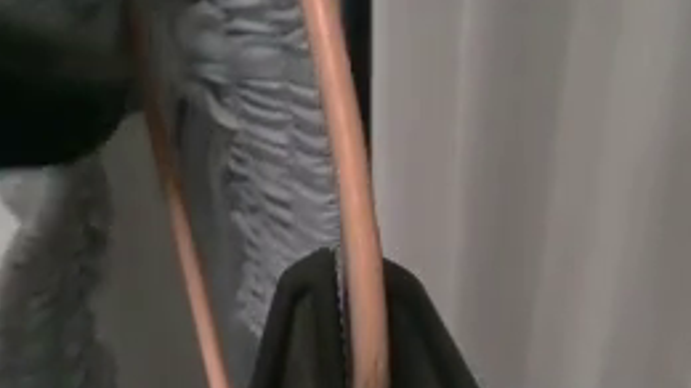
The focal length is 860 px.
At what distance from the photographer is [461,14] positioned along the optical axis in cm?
126.7

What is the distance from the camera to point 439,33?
1.311 meters

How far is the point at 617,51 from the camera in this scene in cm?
117.6

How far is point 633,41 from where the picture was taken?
3.800ft

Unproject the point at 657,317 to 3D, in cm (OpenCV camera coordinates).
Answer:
(45.6, 18.4, 129.0)

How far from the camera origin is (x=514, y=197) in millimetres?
1369

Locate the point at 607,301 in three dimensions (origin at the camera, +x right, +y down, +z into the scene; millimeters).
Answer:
(396, 167, 1338)

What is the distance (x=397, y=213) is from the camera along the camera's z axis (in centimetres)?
151.7

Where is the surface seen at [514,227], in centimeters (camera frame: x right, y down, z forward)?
(26.4, 5.6, 139.6)

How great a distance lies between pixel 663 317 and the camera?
4.224 feet

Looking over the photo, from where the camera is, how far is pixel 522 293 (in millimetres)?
1455

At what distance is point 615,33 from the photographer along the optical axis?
116.9cm
